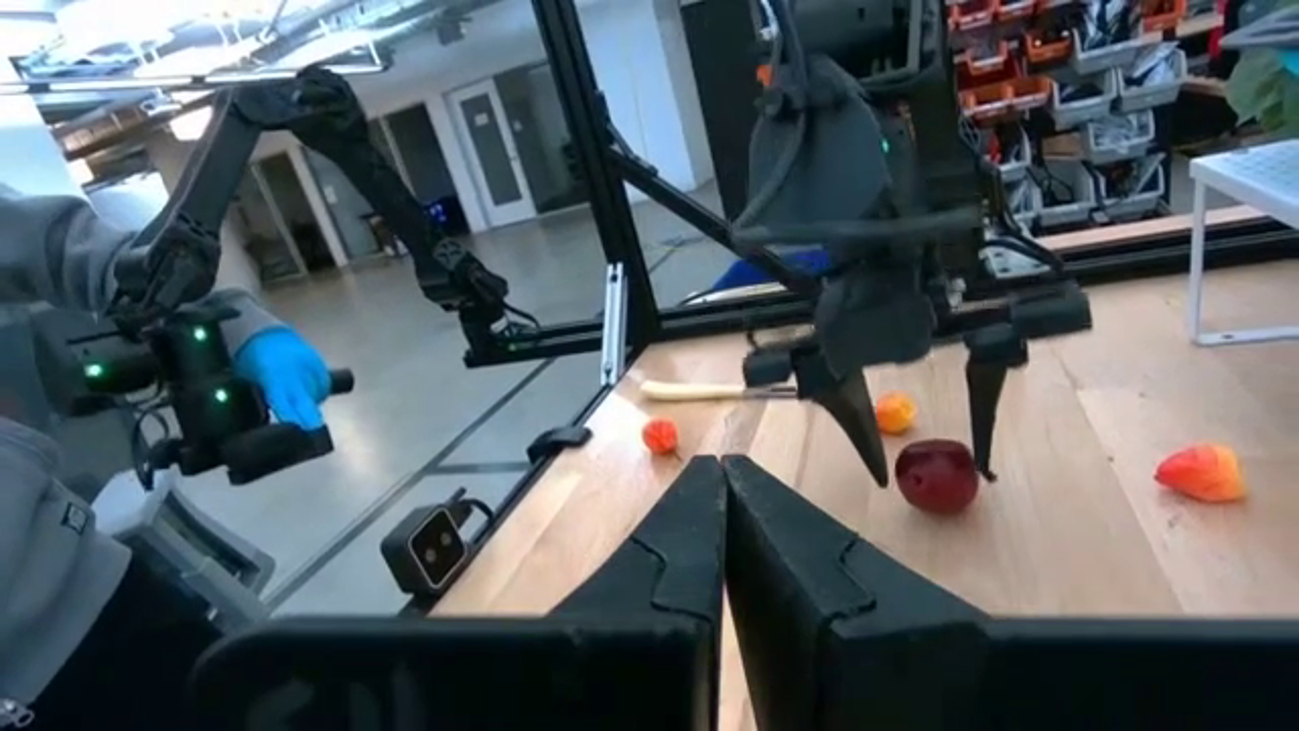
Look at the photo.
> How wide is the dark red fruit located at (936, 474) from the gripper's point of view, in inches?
1.8in.
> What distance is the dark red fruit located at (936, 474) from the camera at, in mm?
375mm.
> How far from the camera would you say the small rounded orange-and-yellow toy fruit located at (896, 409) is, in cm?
47.7cm.
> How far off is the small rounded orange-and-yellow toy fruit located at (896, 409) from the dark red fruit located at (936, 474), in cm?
10.7cm.
